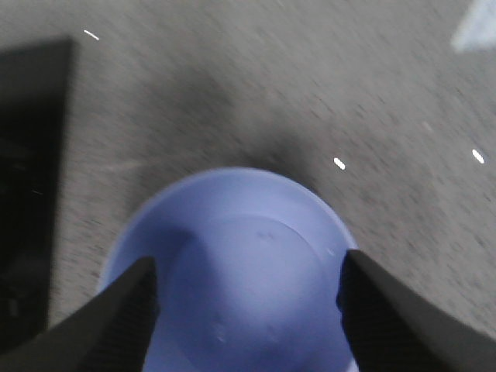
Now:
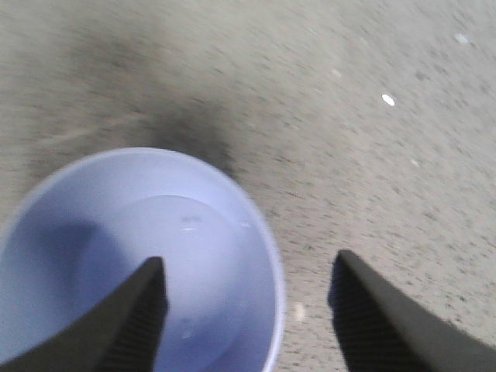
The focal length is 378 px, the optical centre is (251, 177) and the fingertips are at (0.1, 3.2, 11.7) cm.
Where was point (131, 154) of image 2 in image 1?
[231, 174]
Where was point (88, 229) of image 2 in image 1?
[186, 235]
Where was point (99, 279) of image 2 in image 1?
[189, 280]
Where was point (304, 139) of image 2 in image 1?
[390, 183]
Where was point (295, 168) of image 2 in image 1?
[379, 209]
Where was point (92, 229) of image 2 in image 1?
[189, 236]
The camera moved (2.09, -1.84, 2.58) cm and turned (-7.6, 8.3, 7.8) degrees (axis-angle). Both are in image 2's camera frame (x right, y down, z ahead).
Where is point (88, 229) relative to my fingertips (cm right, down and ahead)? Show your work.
In image 1: (186, 235)
Lens distortion: small
Without the rotation = (186, 235) rotated by (7.6, -8.3, -7.8) degrees = (135, 198)
Parallax in x = 135 - 88 = 47 px
Pixels from centre = 135 - 251 = -116 px
Depth = (focal length · move right - pixels from centre · move ahead) / parallax = (378 · 2.09 - (-116) · 2.58) / 47 = (790.02 - (-299.28)) / 47 = 1089.3 / 47 = 23.2 cm
Right of the camera = (x - centre x) · depth / focal length = (88 - 251) · 23.2 / 378 = -10.0 cm
Down from the camera = (y - centre y) · depth / focal length = (229 - 177) · 23.2 / 378 = 3.2 cm
From the fingertips = (right, down, depth) - fingertips = (-10.0, 3.2, 23.2) - (0.1, 3.2, 11.7) = (-10.1, 0.0, 11.5) cm
If I closed now, would that point be between the fingertips? no
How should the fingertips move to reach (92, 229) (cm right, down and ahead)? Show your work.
In image 1: (189, 236)
Lens distortion: small
Without the rotation = (189, 236) rotated by (7.6, -8.3, -7.8) degrees = (138, 198)
Parallax in x = 138 - 92 = 46 px
Pixels from centre = 138 - 251 = -113 px
Depth = (focal length · move right - pixels from centre · move ahead) / parallax = (378 · 2.09 - (-113) · 2.58) / 46 = (790.02 - (-291.54)) / 46 = 1081.56 / 46 = 23.5 cm
Right of the camera = (x - centre x) · depth / focal length = (92 - 251) · 23.5 / 378 = -9.9 cm
Down from the camera = (y - centre y) · depth / focal length = (229 - 177) · 23.5 / 378 = 3.2 cm
From the fingertips = (right, down, depth) - fingertips = (-9.9, 3.2, 23.5) - (0.1, 3.2, 11.7) = (-10.0, 0.0, 11.8) cm
If I closed now, would that point be between the fingertips? no
